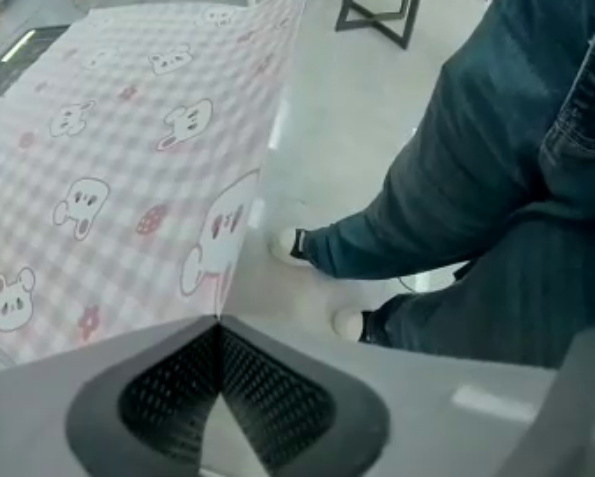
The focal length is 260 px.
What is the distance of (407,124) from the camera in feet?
4.01

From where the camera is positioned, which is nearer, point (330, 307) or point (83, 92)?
point (83, 92)

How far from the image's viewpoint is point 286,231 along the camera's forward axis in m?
0.97

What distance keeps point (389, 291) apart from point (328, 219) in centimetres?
34.1

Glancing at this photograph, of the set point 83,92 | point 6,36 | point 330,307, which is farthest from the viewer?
point 6,36

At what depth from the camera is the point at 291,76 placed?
1224 mm

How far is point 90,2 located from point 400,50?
8.910ft

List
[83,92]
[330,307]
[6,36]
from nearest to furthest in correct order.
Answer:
[83,92], [330,307], [6,36]

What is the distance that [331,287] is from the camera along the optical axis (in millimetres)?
969

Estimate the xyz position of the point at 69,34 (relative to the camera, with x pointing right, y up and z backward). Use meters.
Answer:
(-0.528, 0.492, -0.361)

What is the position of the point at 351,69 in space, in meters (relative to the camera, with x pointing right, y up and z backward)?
(0.337, 0.883, -1.292)

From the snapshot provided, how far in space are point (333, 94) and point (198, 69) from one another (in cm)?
102.9

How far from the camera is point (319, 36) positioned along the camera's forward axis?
1.36 m

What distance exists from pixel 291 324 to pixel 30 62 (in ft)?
3.56

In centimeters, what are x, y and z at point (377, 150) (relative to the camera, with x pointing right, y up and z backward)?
(36.1, 36.9, -115.0)

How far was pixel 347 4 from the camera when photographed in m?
1.22

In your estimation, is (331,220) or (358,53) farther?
(358,53)

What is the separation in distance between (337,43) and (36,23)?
2880 mm

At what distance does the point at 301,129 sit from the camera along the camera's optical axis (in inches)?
44.45

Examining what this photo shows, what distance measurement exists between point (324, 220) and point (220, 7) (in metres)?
0.78

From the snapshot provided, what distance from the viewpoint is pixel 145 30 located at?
380mm

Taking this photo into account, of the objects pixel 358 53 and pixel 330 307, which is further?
pixel 358 53

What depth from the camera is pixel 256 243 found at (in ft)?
3.17
